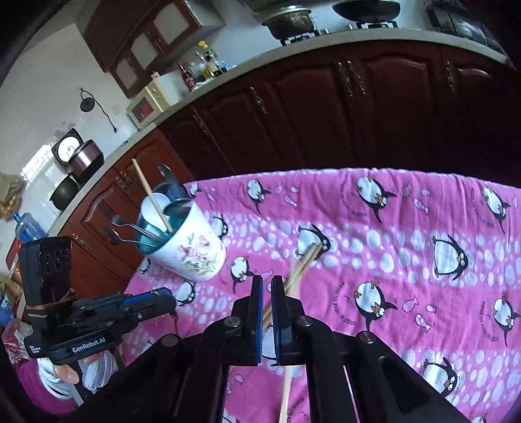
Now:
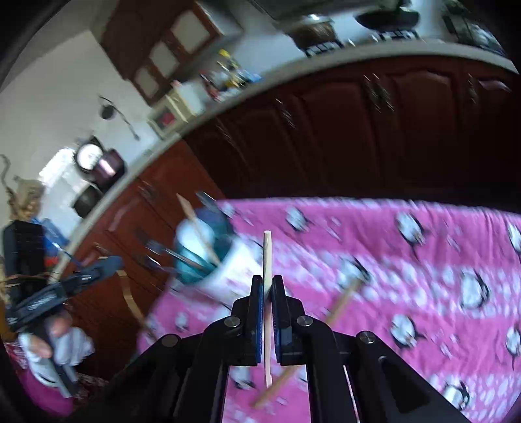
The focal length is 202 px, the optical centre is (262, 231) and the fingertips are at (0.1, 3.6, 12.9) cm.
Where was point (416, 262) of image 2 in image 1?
[381, 227]
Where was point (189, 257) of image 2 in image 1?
[150, 230]
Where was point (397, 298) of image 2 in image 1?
[360, 265]
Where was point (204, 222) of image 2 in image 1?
[164, 195]
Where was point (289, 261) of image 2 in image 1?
[249, 233]
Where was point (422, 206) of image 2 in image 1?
[383, 170]
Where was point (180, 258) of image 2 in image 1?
[142, 231]
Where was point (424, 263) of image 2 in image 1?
[389, 227]
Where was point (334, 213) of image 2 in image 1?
[290, 181]
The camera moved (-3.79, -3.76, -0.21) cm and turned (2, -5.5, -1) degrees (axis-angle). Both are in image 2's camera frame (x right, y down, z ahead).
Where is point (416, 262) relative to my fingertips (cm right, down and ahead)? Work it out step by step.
Match in image 1: (381, 227)
Lens distortion: too large to triangulate
Depth ≈ 21.2 cm
Right of the camera ≈ 21.0 cm
Down from the camera ≈ 4.3 cm
Offset = (right, down, depth) − fingertips = (21.0, 4.3, 21.2) − (0.1, 3.6, 12.9) = (20.9, 0.7, 8.3) cm
Is that point where the fingertips would close? no
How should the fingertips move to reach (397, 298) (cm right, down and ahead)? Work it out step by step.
Match in image 1: (360, 265)
Lens distortion: too large to triangulate
Depth ≈ 21.2 cm
Right of the camera ≈ 17.9 cm
Down from the camera ≈ 8.9 cm
Offset = (right, down, depth) − fingertips = (17.9, 8.9, 21.2) − (0.1, 3.6, 12.9) = (17.8, 5.3, 8.3) cm
Is that point where the fingertips would close? no
